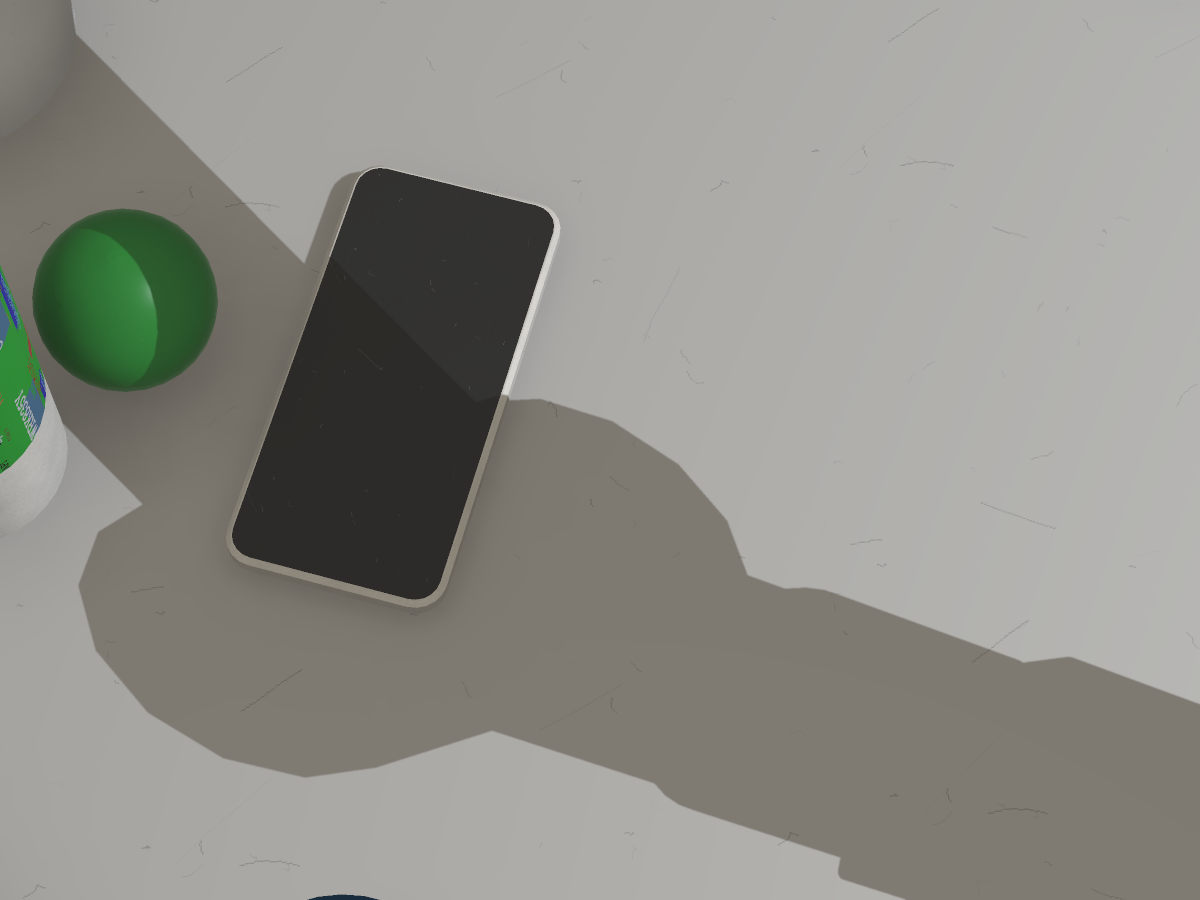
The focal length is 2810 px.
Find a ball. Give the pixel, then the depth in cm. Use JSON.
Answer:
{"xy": [125, 300], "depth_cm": 84.4}

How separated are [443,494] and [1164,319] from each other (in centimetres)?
23.9

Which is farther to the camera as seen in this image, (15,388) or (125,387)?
(125,387)

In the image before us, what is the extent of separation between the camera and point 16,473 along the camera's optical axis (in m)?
0.842

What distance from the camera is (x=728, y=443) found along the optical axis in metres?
0.885

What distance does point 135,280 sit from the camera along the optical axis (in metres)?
0.845

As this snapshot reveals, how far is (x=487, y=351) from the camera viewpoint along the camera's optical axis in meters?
0.888

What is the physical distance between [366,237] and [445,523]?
0.340 feet

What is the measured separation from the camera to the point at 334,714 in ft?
2.778

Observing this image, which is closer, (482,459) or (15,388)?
(15,388)

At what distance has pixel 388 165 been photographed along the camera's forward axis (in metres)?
0.925

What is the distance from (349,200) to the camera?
0.911 meters

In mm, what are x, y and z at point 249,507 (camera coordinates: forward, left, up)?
(866, 108, -18)

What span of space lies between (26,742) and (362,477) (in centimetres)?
12.9

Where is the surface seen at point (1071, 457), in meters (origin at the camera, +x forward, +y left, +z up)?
(0.883, -0.148, -0.002)

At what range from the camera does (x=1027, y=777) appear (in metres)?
0.840

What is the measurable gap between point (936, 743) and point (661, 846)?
89mm
